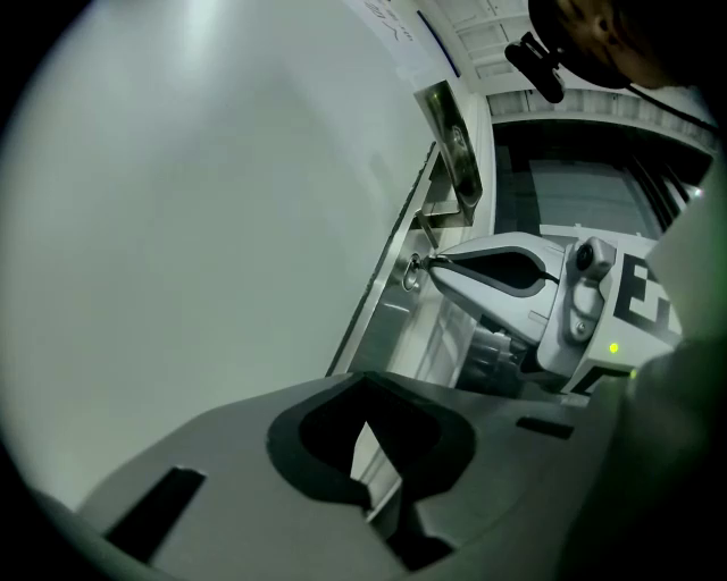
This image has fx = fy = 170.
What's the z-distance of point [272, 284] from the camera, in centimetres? 9.0 centimetres.
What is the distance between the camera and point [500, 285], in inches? 4.1 inches.
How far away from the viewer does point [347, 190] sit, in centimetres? 11.4 centimetres.
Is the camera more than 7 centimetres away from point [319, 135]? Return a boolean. True
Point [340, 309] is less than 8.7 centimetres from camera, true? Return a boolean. False
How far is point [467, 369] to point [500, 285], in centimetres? 35.9 centimetres.
